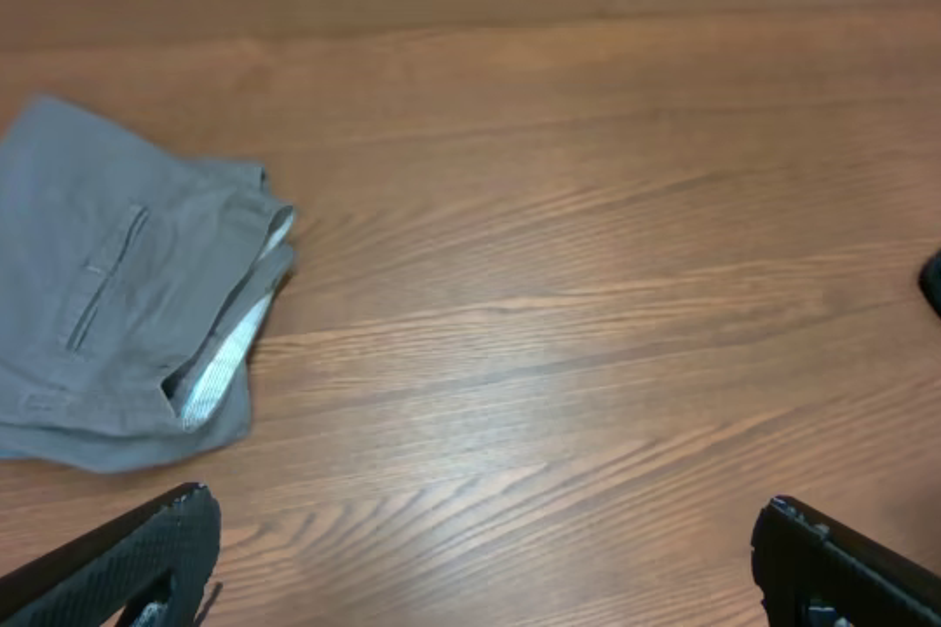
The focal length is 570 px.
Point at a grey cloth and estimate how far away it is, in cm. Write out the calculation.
Position in the image: (110, 251)
Endpoints: (57, 460), (141, 139)
Apparent size = √((141 - 57)² + (460 - 139)²) = 332 px
Real size ≈ 27.5 cm
Distance from the camera = focal length × real size / apparent size = 570 × 27.5 / 332 = 47.2 cm
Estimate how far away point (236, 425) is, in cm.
46.9
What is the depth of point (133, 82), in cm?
60.6
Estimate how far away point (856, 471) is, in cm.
55.8
